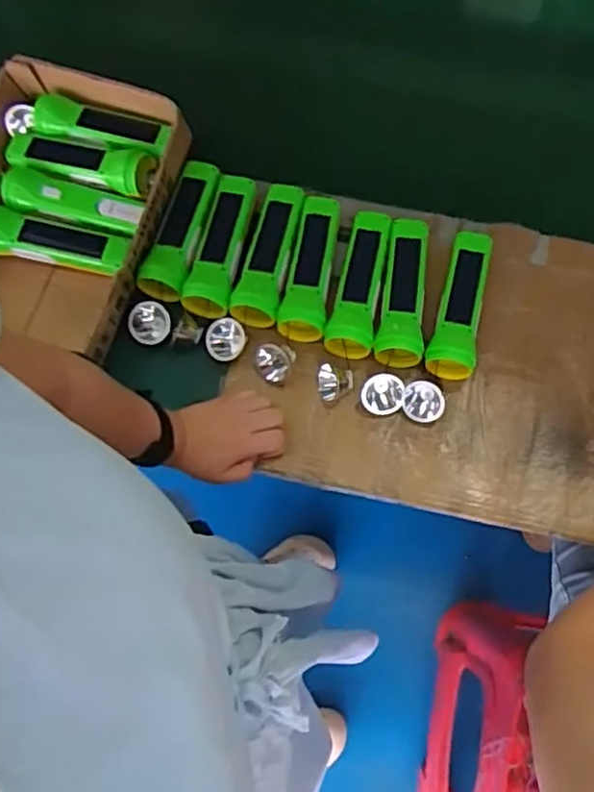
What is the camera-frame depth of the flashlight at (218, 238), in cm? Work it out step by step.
Edge pixels: (236, 176), (200, 317)
Physical size parallel to the image plane ≈ 16.1 cm
Apparent size = √((236 - 200)² + (317 - 176)²) = 146 px
Focal length ≈ 650 px
Distance from the camera = focal length × physical size / apparent size = 650 × 16.1 / 146 = 71.7 cm
